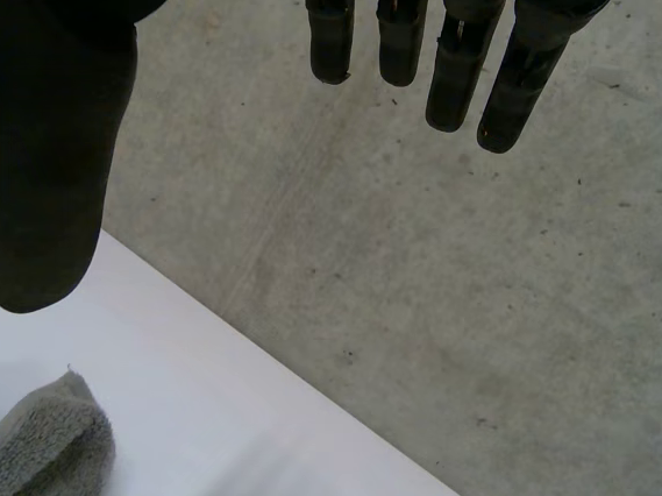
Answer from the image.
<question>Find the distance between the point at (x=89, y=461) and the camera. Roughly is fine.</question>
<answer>About 0.28 meters.</answer>
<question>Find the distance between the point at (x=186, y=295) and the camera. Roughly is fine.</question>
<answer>About 0.75 meters.</answer>
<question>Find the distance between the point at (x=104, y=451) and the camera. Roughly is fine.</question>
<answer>About 0.29 meters.</answer>
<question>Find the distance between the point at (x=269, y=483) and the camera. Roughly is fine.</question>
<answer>About 0.51 meters.</answer>
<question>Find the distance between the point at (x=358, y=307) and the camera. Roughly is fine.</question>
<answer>About 0.68 meters.</answer>
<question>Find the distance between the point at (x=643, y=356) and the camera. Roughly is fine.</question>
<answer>About 0.58 meters.</answer>
